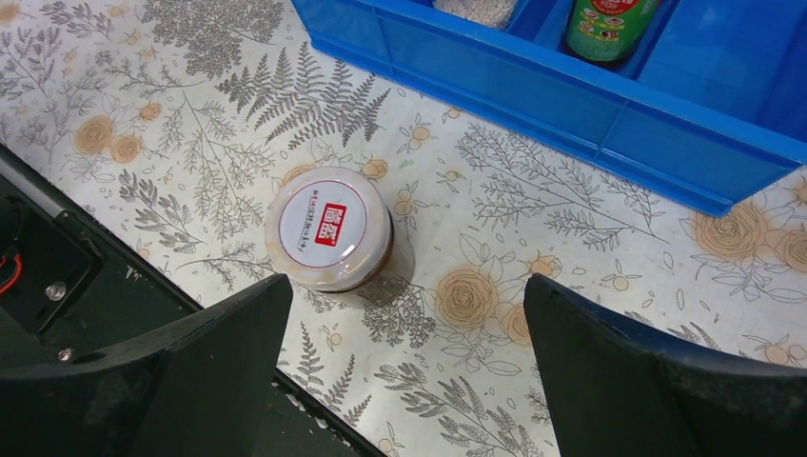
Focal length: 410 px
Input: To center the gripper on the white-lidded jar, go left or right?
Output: left
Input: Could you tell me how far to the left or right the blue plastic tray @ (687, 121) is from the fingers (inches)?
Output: 5.3 to the right
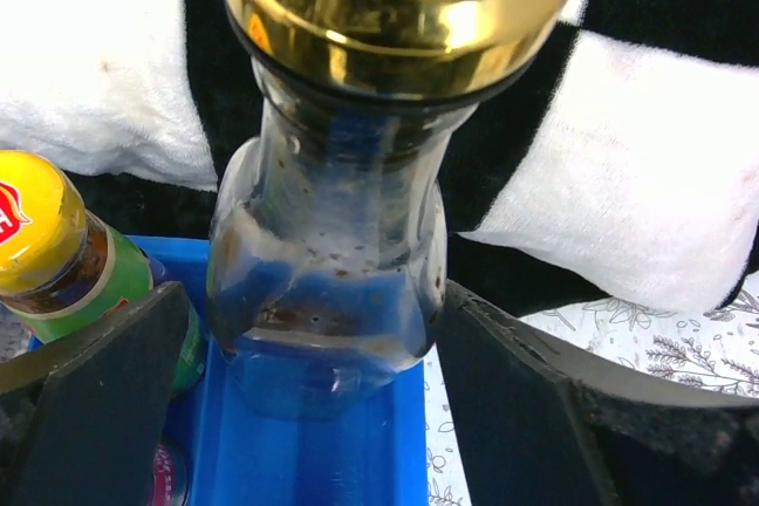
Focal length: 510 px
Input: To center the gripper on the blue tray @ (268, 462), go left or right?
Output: left
